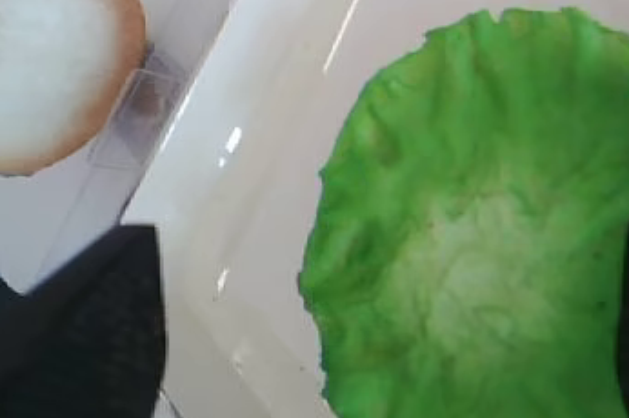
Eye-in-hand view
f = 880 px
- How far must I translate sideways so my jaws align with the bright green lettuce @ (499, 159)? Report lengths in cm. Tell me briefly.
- About 2.5 cm to the right, I think.
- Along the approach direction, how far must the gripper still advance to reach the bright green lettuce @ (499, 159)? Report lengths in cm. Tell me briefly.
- Approx. 8.0 cm.
